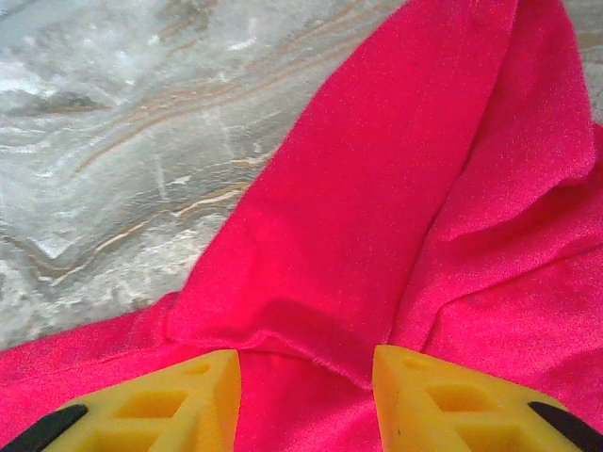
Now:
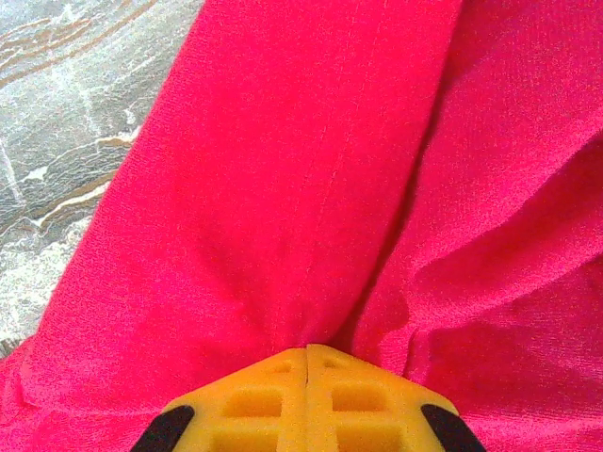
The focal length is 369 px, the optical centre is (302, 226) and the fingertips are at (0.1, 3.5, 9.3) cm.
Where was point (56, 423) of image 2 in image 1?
[186, 352]
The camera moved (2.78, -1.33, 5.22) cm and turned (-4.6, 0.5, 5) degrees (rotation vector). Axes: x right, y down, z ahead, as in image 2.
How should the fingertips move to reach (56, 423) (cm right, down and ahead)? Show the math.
Match in image 1: (186, 352)
Lens distortion: small
Without the rotation = (186, 352) rotated by (4.6, -0.5, -5) degrees = (195, 330)
Shift in x = 195 − 56 = 139 px
Pixels from centre = 195 − 302 = -107 px
Depth = (focal length × move right − pixels from centre × move ahead) / shift = (369 × 2.78 − (-107) × 5.22) / 139 = (1025.82 − (-558.54)) / 139 = 1584.36 / 139 = 11.4 cm
Right of the camera ≈ -7.7 cm
Down from the camera ≈ 6.2 cm
Offset = (right, down, depth) − fingertips = (-7.7, 6.2, 11.4) − (0.1, 3.5, 9.3) = (-7.8, 2.7, 2.1) cm
Between the fingers? no
